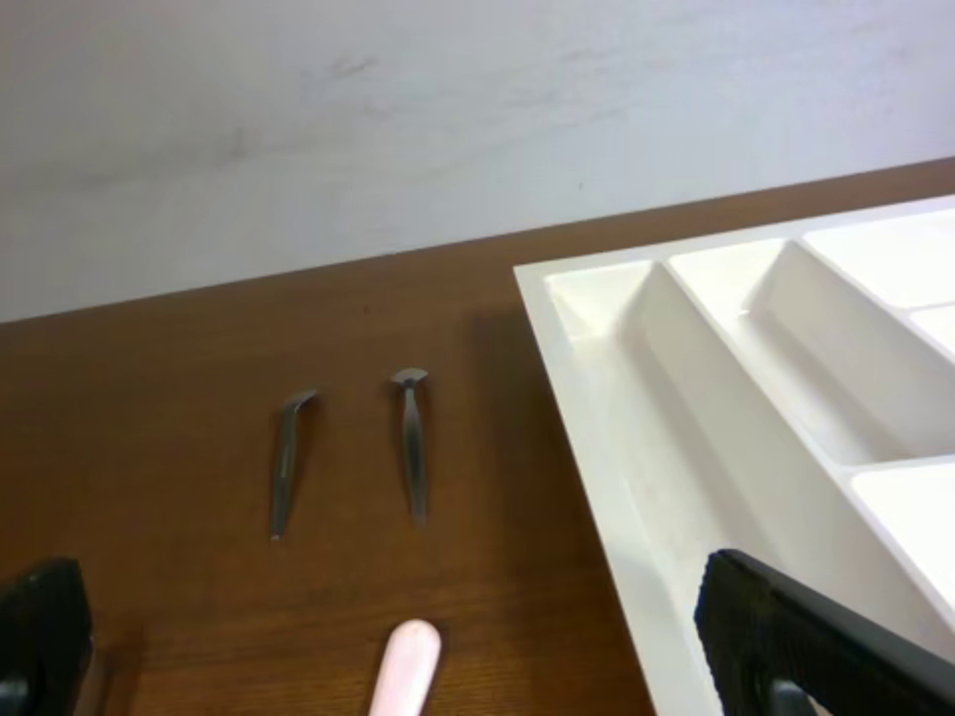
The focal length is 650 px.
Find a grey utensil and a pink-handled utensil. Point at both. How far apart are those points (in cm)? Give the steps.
Grey utensil: pixel (406, 378), depth ≈ 43.0 cm
Pink-handled utensil: pixel (410, 655), depth ≈ 25.7 cm
Gap across the image ≈ 10.5 cm
Depth gap = 43.0 - 25.7 = 17.3 cm
Total distance = sqrt(gap across the image^2 + depth gap^2) = sqrt(10.5^2 + 17.3^2) = 20.2 cm
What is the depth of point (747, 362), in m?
0.302
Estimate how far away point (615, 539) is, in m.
0.228
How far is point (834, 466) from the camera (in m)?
0.244
